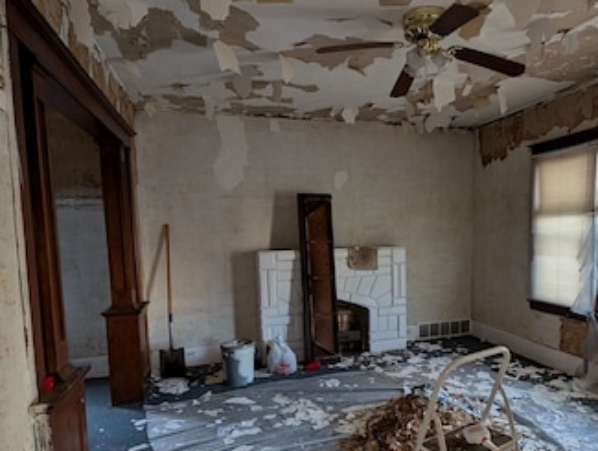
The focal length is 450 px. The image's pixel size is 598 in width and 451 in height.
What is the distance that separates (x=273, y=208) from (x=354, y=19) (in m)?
2.48

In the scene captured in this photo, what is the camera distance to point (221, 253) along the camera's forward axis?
185 inches

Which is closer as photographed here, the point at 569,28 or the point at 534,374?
the point at 569,28

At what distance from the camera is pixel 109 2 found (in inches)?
103

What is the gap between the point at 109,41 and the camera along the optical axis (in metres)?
3.09

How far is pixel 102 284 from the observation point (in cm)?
458

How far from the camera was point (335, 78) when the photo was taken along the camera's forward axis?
357 cm

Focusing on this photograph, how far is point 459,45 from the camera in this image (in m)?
2.83

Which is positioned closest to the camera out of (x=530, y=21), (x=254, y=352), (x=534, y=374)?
(x=530, y=21)

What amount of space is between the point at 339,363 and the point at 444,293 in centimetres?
160

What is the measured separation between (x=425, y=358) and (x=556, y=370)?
4.14ft

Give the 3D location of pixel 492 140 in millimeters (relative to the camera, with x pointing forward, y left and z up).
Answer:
(4762, -2186, 923)

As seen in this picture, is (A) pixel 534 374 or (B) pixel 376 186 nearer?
(A) pixel 534 374

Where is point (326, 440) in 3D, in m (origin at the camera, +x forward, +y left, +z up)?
(2.77, -0.20, -1.40)

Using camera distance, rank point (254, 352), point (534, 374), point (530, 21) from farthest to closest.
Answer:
point (254, 352) > point (534, 374) > point (530, 21)

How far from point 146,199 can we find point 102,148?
2.96 feet

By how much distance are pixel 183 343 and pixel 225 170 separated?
1.76m

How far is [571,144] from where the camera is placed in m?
3.56

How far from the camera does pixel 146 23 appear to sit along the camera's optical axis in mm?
2833

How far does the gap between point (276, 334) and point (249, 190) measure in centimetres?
148

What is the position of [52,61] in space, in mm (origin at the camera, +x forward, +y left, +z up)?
(2295, 1036, 697)

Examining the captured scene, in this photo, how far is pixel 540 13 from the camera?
7.85 feet

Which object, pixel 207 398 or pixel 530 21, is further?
pixel 207 398
